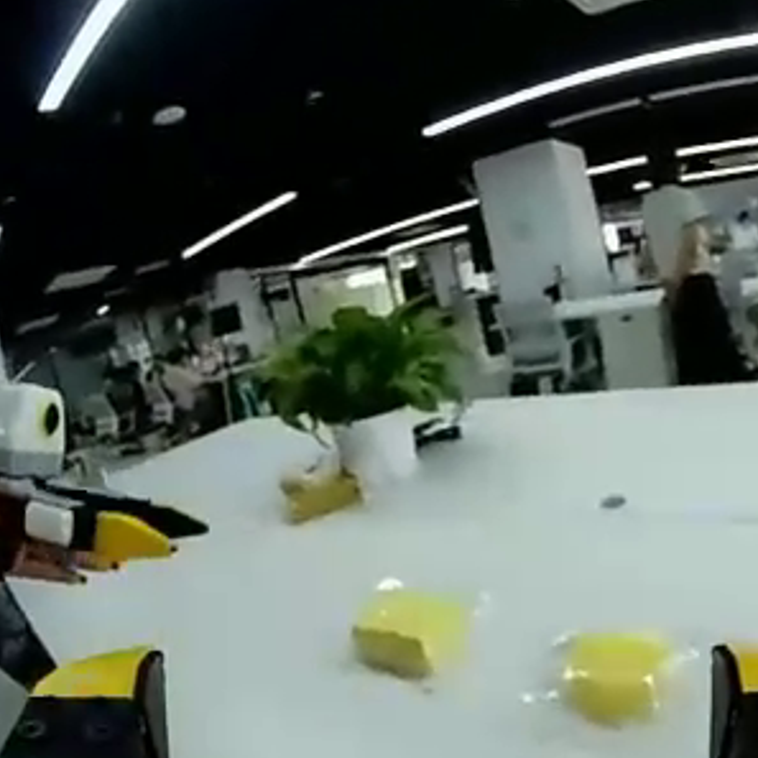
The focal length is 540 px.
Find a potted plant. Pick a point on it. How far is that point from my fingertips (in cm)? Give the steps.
Where the fingertips would meet: pixel (483, 639), depth ≈ 12.8 cm
Potted plant: pixel (345, 379), depth ≈ 84.9 cm
Forward = object depth − fingertip depth = 84.9 − 12.8 = 72.1 cm
Right of the fingertips ≈ -15.9 cm
Down from the fingertips ≈ -12.1 cm
Total distance = √(forward² + right² + down²) = √(72.1² + (-15.9)² + (-12.1)²) = 74.8 cm
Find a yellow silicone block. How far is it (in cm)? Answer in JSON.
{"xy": [409, 631], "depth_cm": 45.0}
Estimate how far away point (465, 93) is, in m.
3.78
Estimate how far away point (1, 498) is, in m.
0.26
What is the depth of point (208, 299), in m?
5.78
